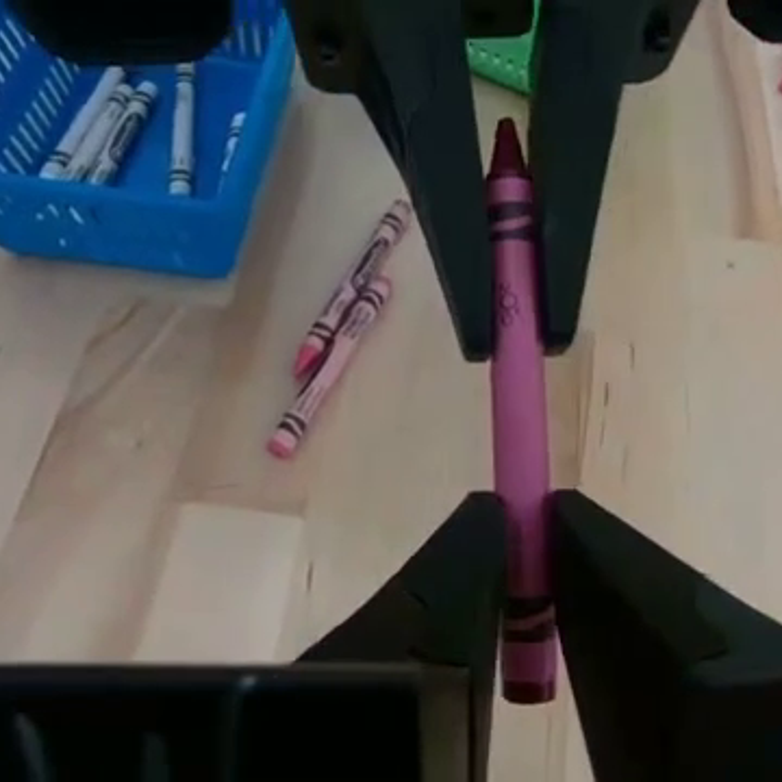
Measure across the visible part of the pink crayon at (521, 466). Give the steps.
True size: about 9.2 cm
Edges: (507, 120), (531, 701)
Size in pixels = sqrt((531 - 507)^2 + (701 - 120)^2) = 581 px
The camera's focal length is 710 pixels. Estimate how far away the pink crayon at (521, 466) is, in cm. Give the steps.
Depth = focal length * true size / size in pixels = 710 * 9.2 / 581 = 11.2 cm
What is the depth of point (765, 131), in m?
0.354
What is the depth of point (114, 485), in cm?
23.5
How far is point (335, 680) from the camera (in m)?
0.035
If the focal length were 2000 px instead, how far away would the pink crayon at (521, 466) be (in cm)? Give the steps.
Depth = focal length * true size / size in pixels = 2000 * 9.2 / 581 = 31.7 cm
